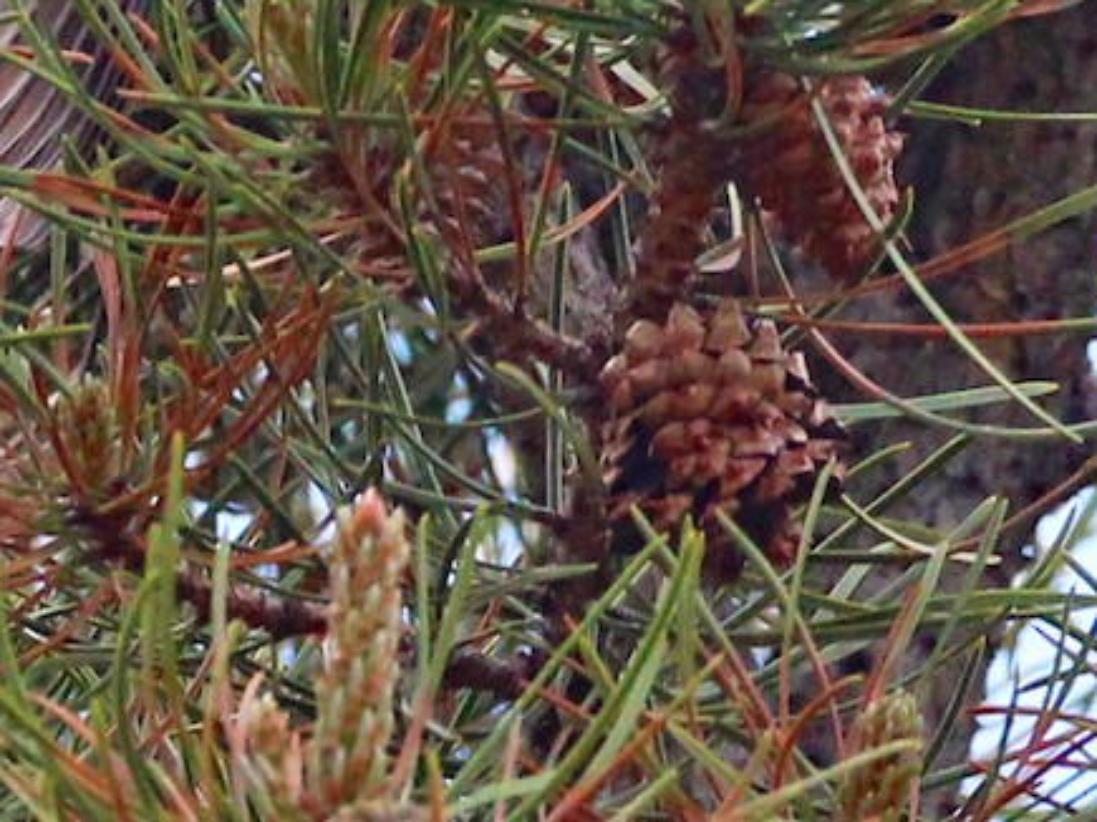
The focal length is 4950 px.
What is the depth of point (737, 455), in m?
0.633
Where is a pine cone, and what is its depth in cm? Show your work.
Location: (714, 432)
Endpoints: (659, 324), (777, 561)
Size in pixels = sqrt((777 - 659)**2 + (561 - 324)**2) = 265 px
Physical size ~ 3.4 cm
Distance from the camera = focal length * physical size / size in pixels = 4950 * 3.4 / 265 = 63.5 cm
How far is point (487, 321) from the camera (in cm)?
64.5
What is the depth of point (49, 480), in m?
0.655
